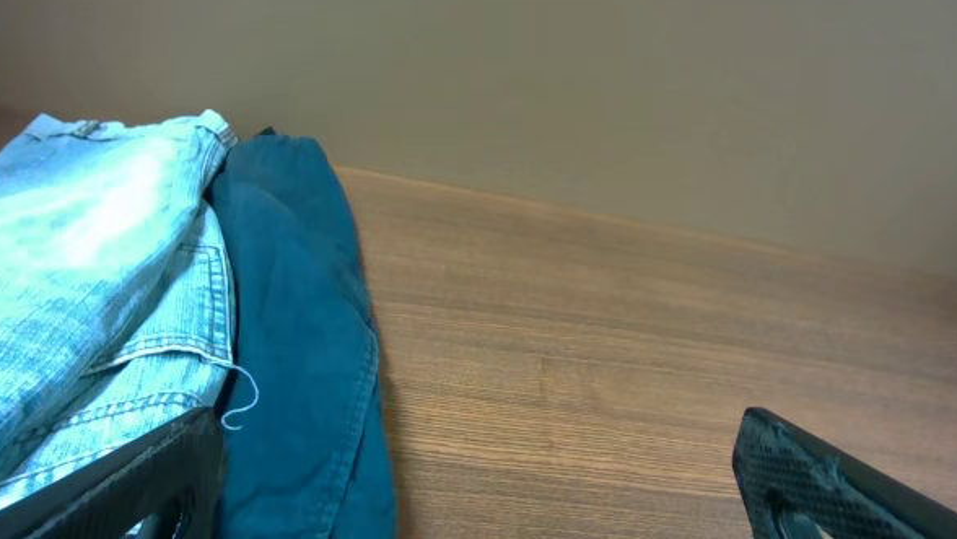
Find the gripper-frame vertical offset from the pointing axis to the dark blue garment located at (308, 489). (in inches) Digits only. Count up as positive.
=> -4.4
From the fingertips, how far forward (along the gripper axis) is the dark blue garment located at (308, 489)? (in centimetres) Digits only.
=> 8.0
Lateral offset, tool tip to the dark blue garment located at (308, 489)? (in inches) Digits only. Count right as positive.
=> -2.8
